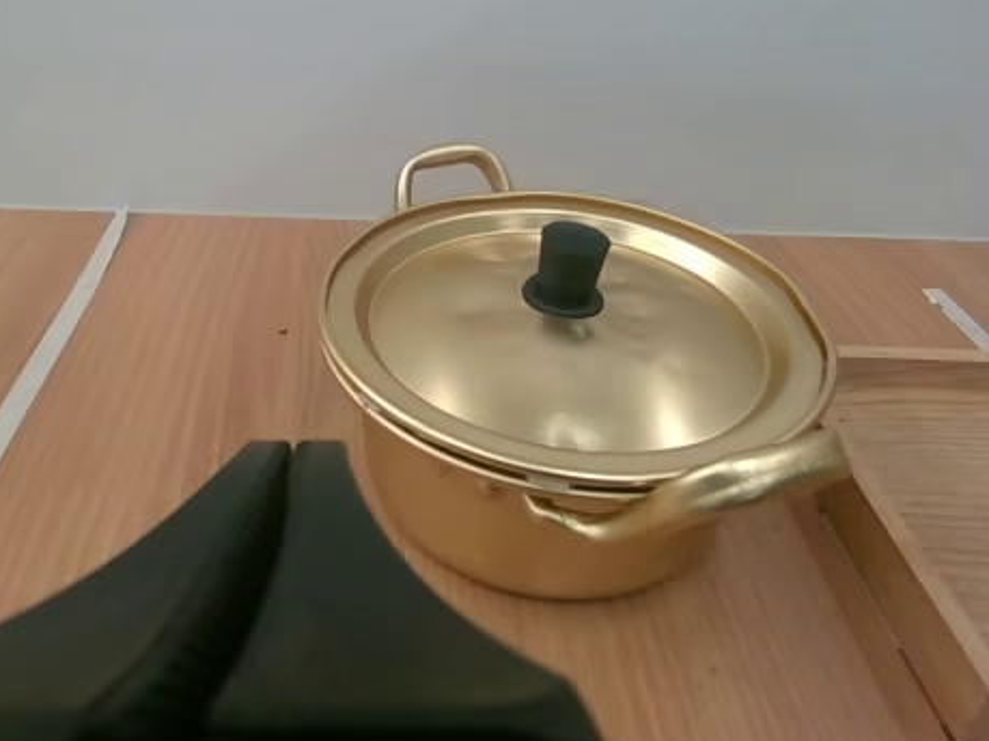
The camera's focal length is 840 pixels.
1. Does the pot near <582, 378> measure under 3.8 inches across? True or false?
false
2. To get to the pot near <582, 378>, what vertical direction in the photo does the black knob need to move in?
down
